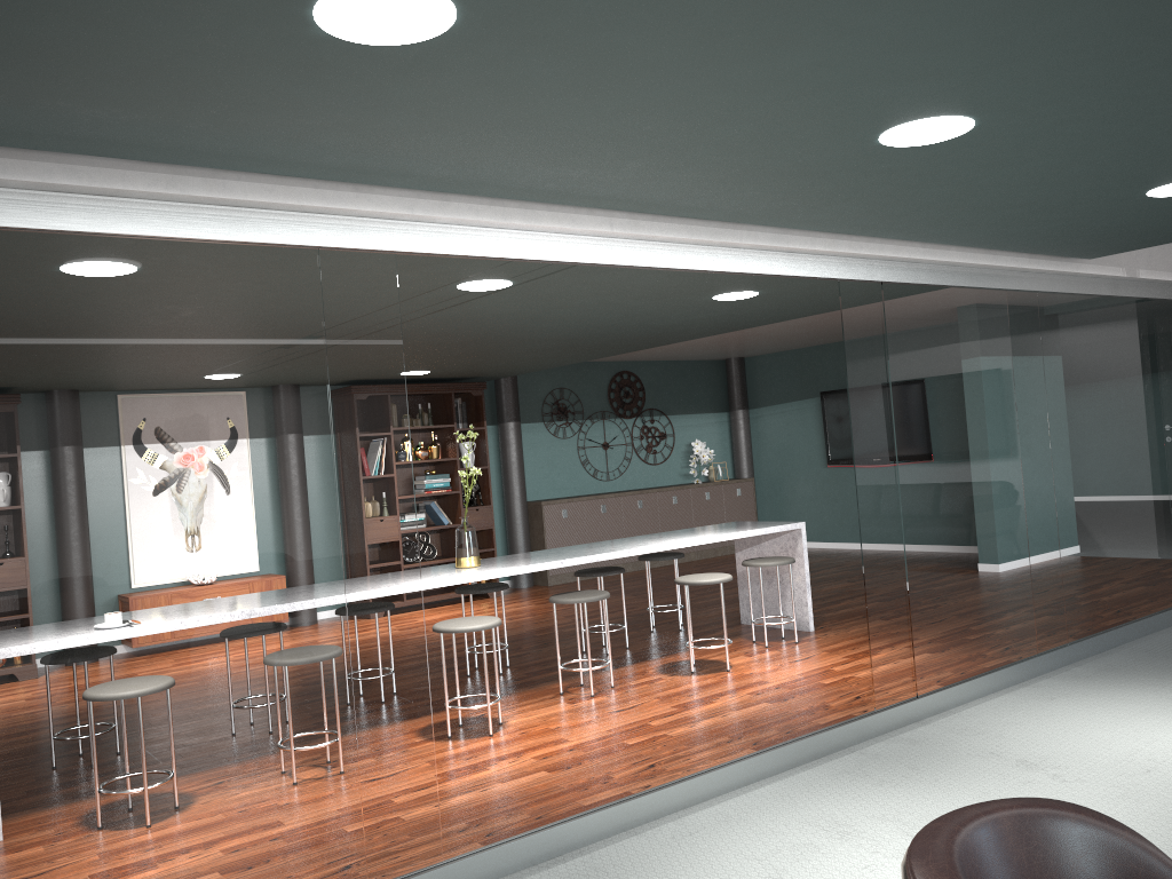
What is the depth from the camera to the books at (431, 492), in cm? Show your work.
Opposite edges: (415, 493), (452, 491)
Actual span parallel to the image plane ≈ 33.8 cm
Span in pixels = √((452 - 415)² + (493 - 491)²) = 37 px
Focal length ≈ 1010 px
Distance = focal length · actual span / span in pixels = 1010 · 33.8 / 37 = 922.6 cm
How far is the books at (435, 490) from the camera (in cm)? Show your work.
Opposite edges: (414, 492), (451, 489)
Actual span parallel to the image plane ≈ 34.0 cm
Span in pixels = √((451 - 414)² + (492 - 489)²) = 37 px
Distance = focal length · actual span / span in pixels = 1010 · 34.0 / 37 = 928.1 cm
